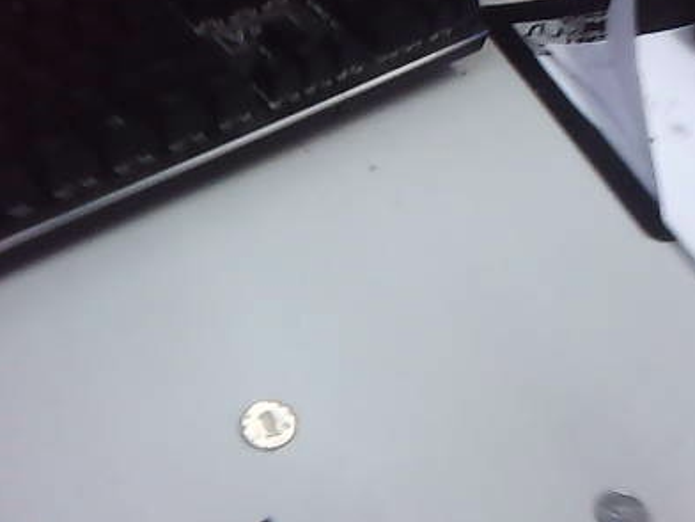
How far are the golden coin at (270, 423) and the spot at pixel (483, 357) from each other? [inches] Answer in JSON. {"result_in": 3.3}
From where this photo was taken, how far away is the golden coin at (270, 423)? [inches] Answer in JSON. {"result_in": 11.0}
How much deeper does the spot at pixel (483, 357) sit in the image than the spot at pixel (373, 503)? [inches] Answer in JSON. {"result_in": 1.7}
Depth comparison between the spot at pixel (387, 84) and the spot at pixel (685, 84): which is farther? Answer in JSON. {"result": "spot at pixel (685, 84)"}
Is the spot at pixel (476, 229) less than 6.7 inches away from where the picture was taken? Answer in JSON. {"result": false}
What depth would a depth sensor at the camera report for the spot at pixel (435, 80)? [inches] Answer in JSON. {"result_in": 16.7}
